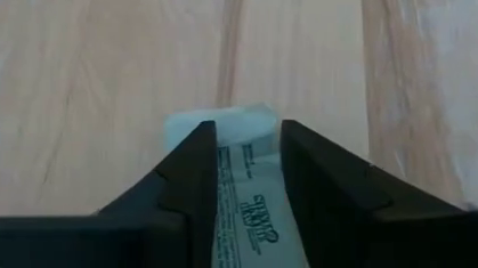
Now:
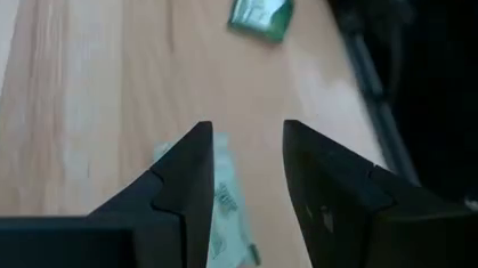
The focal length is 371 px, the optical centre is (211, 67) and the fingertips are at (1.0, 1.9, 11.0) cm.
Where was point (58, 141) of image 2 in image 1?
[445, 144]
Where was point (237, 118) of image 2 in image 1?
out of view
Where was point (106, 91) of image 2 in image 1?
out of view
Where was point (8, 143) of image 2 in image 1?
[387, 141]
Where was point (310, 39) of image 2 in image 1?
out of view
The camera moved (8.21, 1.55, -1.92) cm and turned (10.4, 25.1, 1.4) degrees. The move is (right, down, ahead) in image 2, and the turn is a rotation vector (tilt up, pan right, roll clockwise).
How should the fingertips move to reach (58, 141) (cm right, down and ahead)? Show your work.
Same point in image 1: (445, 144)
Lens distortion: small
Without the rotation = (445, 144) rotated by (-10.4, -25.1, -1.4) degrees = (265, 197)
Parallax in x = 265 - 58 = 207 px
Pixels from centre = 265 - 211 = 54 px
Depth = (focal length · move right - pixels from centre · move ahead) / parallax = (371 · 8.21 - 54 · (-1.92)) / 207 = (3045.91 - (-103.68)) / 207 = 3149.59 / 207 = 15.2 cm
Right of the camera = (x - centre x) · depth / focal length = (58 - 211) · 15.2 / 371 = -6.3 cm
Down from the camera = (y - centre y) · depth / focal length = (141 - 67) · 15.2 / 371 = 3.0 cm
Offset = (right, down, depth) - fingertips = (-6.3, 3.0, 15.2) - (1.0, 1.9, 11.0) = (-7.3, 1.1, 4.2) cm
If I closed now, would that point be between the fingertips? no
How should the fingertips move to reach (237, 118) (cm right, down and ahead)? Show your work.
Same point in image 1: out of view, so can't triangulate
Depth by eye ≈ 19.2 cm
Right of the camera = (x - centre x) · depth / focal length = (237 - 211) · 19.2 / 371 = 1.3 cm
Down from the camera = (y - centre y) · depth / focal length = (118 - 67) · 19.2 / 371 = 2.6 cm
Offset = (right, down, depth) - fingertips = (1.3, 2.6, 19.2) - (1.0, 1.9, 11.0) = (0.3, 0.7, 8.2) cm
If I closed now, would that point be between the fingertips? no
